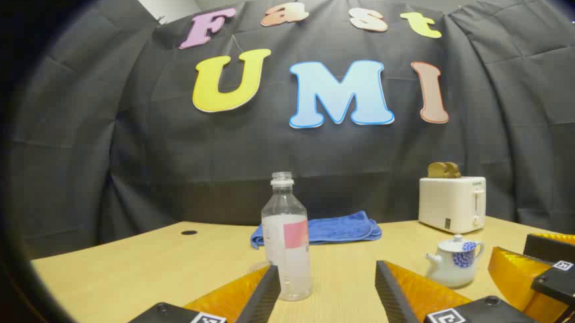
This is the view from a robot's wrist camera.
Q: how far is it pixel (406,75) to pixel (421,308)
(Unit: centimeters) No need to be exact.
A: 89
Q: Tell me how far it is between pixel (224,183) and pixel (322,198). (Unit: centimeters) No need to be exact.
A: 35
Q: Quick one: pixel (322,198) nearer the lens than pixel (145,155)? Write 1 for yes and 0 for no.
A: 1
Q: what is distance of pixel (224,183) to the camera
(Unit: centimeters) No need to be exact.
A: 74
